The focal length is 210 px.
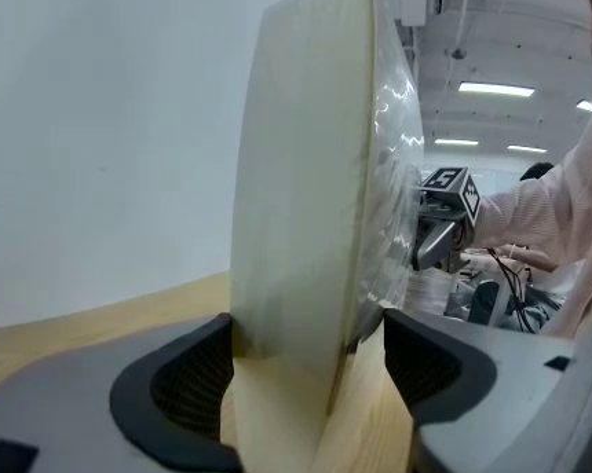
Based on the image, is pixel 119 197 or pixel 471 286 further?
pixel 471 286

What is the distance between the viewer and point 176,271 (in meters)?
0.47

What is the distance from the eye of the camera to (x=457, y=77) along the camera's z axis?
2.41m

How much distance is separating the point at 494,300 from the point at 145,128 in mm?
1611

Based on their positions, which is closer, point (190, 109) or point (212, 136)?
point (190, 109)

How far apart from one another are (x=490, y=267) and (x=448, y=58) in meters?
3.61

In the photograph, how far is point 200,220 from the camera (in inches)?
19.75

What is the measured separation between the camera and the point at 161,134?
359 millimetres

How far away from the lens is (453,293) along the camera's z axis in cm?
150.1

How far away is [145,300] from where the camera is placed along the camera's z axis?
0.38 meters

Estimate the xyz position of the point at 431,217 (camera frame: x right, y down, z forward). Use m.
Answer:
(0.200, -0.024, 0.270)

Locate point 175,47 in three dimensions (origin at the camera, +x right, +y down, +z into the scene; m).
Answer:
(-0.269, -0.394, 0.307)

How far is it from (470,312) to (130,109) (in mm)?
1755

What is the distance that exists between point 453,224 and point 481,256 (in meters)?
0.80

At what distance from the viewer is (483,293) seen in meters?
0.97

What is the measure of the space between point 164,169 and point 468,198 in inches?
21.98

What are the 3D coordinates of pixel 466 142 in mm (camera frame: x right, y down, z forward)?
(4371, -2347, 4021)

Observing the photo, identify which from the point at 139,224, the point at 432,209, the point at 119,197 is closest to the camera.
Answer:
the point at 432,209

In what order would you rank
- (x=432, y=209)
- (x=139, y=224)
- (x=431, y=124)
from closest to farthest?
(x=432, y=209), (x=139, y=224), (x=431, y=124)

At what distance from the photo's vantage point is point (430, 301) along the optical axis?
1869 millimetres

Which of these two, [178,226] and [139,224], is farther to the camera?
[178,226]

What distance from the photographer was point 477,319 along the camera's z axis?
3.153ft

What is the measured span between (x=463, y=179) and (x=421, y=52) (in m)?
3.78
